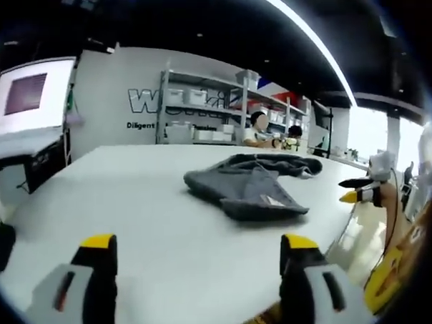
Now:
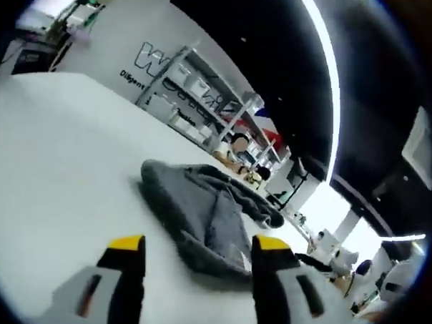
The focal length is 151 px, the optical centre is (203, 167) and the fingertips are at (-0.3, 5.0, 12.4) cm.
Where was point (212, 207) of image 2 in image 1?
[246, 180]
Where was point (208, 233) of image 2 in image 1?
[241, 195]
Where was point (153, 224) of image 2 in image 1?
[204, 206]
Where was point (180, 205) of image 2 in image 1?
[216, 188]
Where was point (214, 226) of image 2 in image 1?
[246, 190]
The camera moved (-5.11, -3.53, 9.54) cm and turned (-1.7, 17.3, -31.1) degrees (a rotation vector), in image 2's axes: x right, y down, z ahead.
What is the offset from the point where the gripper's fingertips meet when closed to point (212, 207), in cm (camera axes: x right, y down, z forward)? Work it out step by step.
Same point in image 1: (246, 180)
Lens distortion: small
With the camera's turn undone = (246, 180) rotated by (1.7, -17.3, 31.1) degrees = (190, 183)
Shift in y = 183 - 207 = -24 px
Pixels from centre = 183 - 167 = 16 px
Depth = (focal length · move down - pixels from centre · move ahead) / shift = (151 · (-3.53) - 16 · 9.54) / (-24) = (-533.03 - 152.64) / (-24) = -685.67 / (-24) = 28.6 cm
Right of the camera ≈ 1.8 cm
Down from the camera ≈ 7.7 cm
From the fingertips = (right, down, depth) - fingertips = (1.8, 7.7, 28.6) - (-0.3, 5.0, 12.4) = (2.1, 2.7, 16.2) cm
Between the fingers? no
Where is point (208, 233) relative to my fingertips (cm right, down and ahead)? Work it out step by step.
Same point in image 1: (241, 195)
Lens distortion: small
With the camera's turn undone = (241, 195) rotated by (1.7, -17.3, 31.1) degrees = (178, 193)
Shift in y = 193 - 233 = -40 px
Pixels from centre = 193 - 167 = 26 px
Depth = (focal length · move down - pixels from centre · move ahead) / shift = (151 · (-3.53) - 26 · 9.54) / (-40) = (-533.03 - 248.04) / (-40) = -781.07 / (-40) = 19.5 cm
Right of the camera ≈ 0.7 cm
Down from the camera ≈ 9.2 cm
From the fingertips = (right, down, depth) - fingertips = (0.7, 9.2, 19.5) - (-0.3, 5.0, 12.4) = (1.0, 4.2, 7.1) cm
Between the fingers? no
